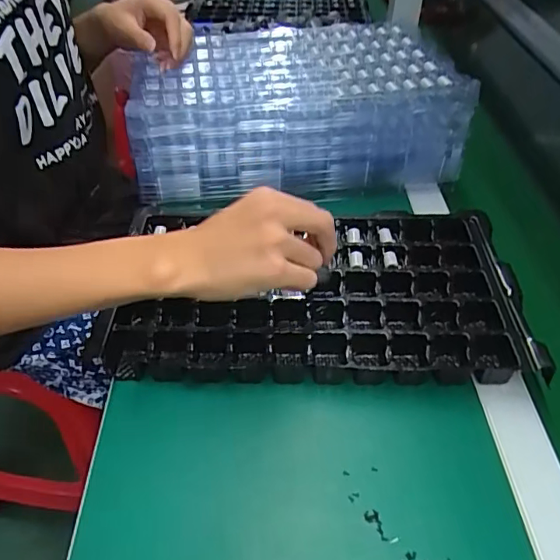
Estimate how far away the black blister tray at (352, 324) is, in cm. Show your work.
Endpoints: (85, 350), (548, 350)
Actual size ≈ 43.3 cm
Apparent size = 548 - 85 = 463 px
Focal length ≈ 530 px
Distance from the camera = focal length · actual size / apparent size = 530 · 43.3 / 463 = 49.6 cm
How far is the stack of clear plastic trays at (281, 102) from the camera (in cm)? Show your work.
Endpoints: (125, 120), (478, 102)
Actual size ≈ 44.7 cm
Apparent size = √((478 - 125)² + (120 - 102)²) = 353 px
Distance from the camera = focal length · actual size / apparent size = 530 · 44.7 / 353 = 67.1 cm
